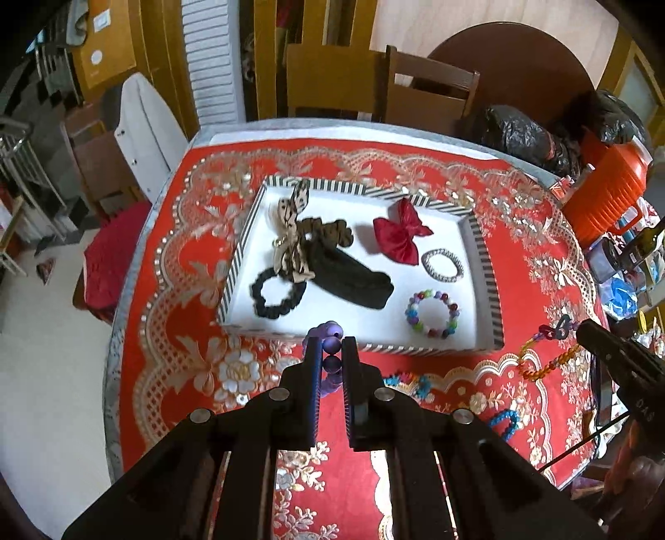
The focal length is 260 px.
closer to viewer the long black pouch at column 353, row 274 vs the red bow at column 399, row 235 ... long black pouch
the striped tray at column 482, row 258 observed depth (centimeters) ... 32.7
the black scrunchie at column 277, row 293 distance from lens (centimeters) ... 29.7
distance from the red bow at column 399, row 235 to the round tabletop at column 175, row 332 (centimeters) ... 31.1
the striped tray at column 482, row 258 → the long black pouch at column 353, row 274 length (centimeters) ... 20.4
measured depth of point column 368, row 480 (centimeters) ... 20.5
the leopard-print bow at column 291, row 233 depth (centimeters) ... 31.8
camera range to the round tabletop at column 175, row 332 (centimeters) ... 26.1
